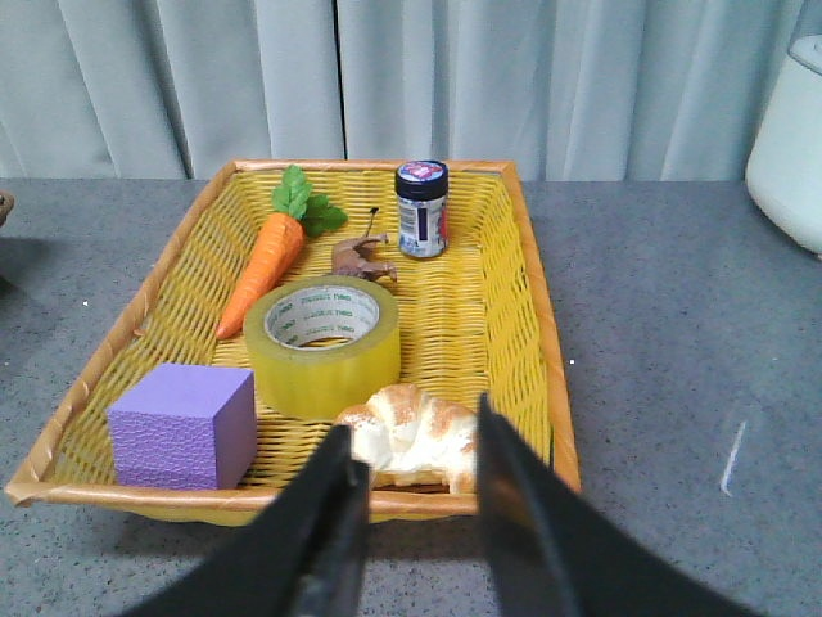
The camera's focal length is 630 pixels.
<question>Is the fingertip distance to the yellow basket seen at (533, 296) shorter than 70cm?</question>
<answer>Yes.</answer>
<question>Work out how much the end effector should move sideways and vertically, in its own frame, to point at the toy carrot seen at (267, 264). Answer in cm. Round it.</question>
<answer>The sideways and vertical offset from the gripper's axis to the toy carrot seen at (267, 264) is 12cm to the left and 9cm down.</answer>
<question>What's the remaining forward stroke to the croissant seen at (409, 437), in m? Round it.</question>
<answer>0.21m ahead.</answer>
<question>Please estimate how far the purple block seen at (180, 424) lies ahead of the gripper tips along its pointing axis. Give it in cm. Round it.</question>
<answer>19cm in the pointing direction.</answer>
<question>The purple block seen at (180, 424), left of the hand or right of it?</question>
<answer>Left, I think.</answer>
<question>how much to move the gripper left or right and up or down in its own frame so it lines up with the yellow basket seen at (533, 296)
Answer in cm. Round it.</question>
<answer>It's 9cm to the right and 9cm down in the gripper's frame.</answer>
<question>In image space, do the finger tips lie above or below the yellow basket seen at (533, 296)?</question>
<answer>The finger tips appear below the yellow basket seen at (533, 296) in the photo.</answer>
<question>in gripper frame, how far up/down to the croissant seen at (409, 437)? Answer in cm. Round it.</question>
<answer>In gripper coordinates, the vertical correction needed to align with the croissant seen at (409, 437) is 13cm down.</answer>
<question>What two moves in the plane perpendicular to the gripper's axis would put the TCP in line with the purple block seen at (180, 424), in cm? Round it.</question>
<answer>The sideways and vertical offset from the gripper's axis to the purple block seen at (180, 424) is 12cm to the left and 11cm down.</answer>
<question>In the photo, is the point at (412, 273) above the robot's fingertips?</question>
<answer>Yes.</answer>
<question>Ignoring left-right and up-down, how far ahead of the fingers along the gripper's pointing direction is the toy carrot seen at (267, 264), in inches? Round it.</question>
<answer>About 16in, forward only.</answer>
